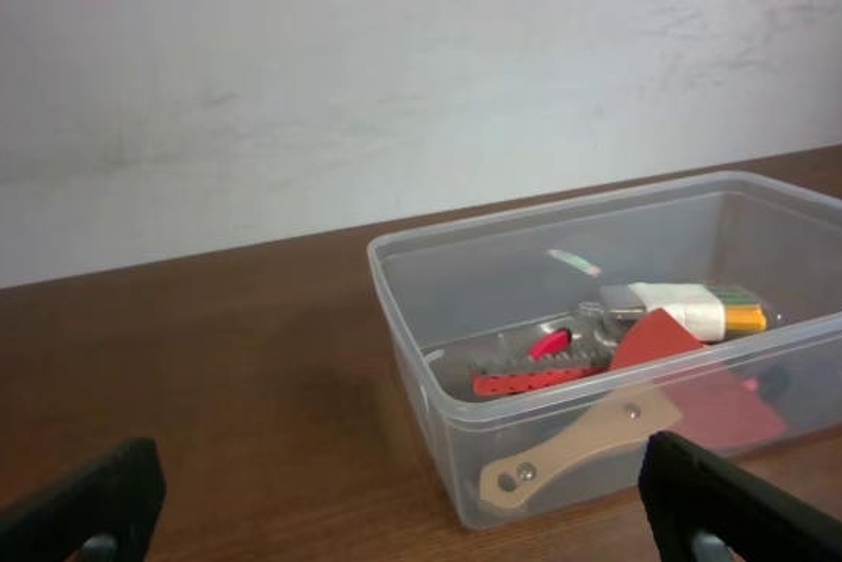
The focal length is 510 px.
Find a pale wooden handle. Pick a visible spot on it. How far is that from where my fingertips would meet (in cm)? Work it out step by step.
Where the fingertips would meet: pixel (400, 461), depth ~ 9.5 cm
Pale wooden handle: pixel (633, 412), depth ~ 23.1 cm
Ahead = object depth - fingertip depth = 23.1 - 9.5 = 13.6 cm
Right of the fingertips ~ 10.5 cm
Down from the fingertips ~ 2.6 cm
Distance = sqrt(ahead**2 + right**2 + down**2) = sqrt(13.6**2 + 10.5**2 + 2.6**2) = 17.4 cm
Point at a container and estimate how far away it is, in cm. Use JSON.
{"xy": [727, 227], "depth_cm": 41.5}
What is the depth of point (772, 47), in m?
0.648
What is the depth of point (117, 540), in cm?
8.2
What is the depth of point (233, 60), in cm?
52.3
